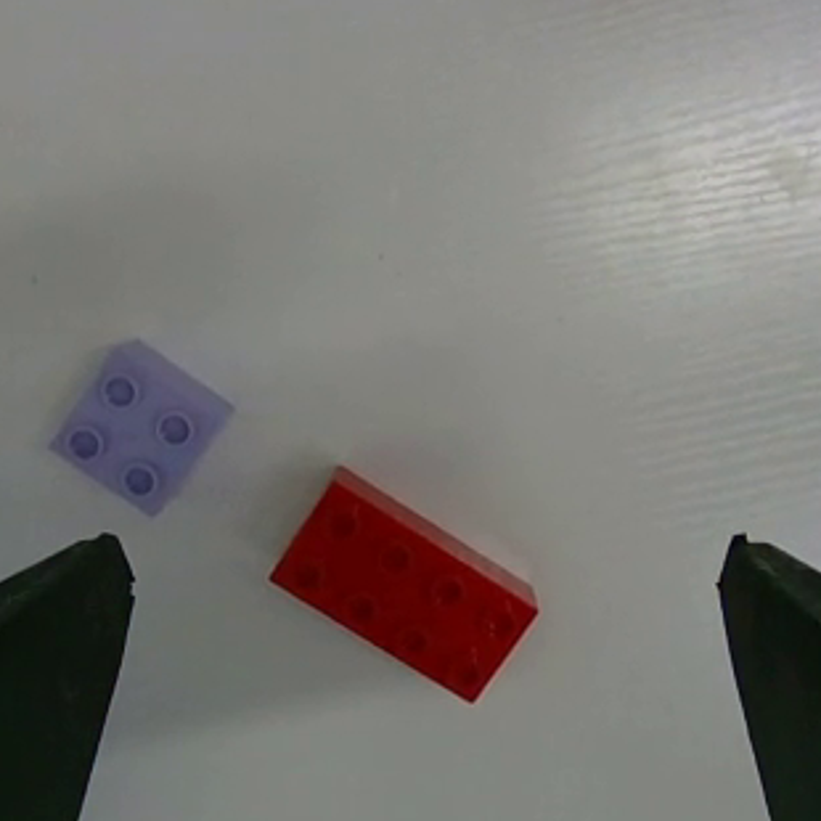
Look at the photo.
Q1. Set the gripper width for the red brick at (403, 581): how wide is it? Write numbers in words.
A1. Three centimetres

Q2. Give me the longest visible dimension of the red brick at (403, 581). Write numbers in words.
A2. Six centimetres

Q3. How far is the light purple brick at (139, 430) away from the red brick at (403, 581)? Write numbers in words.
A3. Eight centimetres

